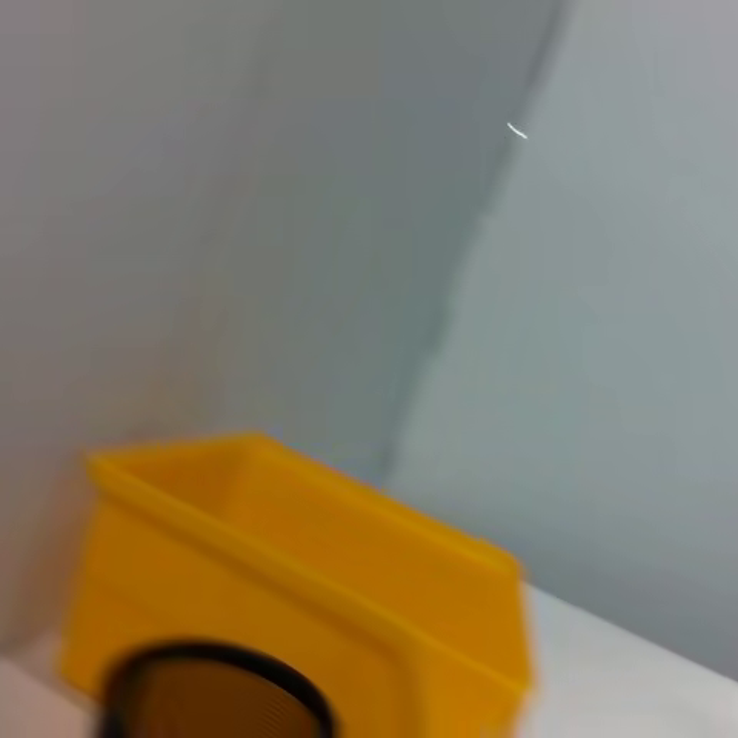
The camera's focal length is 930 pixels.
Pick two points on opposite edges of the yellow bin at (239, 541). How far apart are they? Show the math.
Physical size ~ 22.7 cm
Opposite edges: (87, 550), (523, 623)
Apparent size = sqrt((523 - 87)**2 + (623 - 550)**2) = 442 px
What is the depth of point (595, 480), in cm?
87.3
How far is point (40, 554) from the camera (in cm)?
48.2
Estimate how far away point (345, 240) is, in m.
0.632
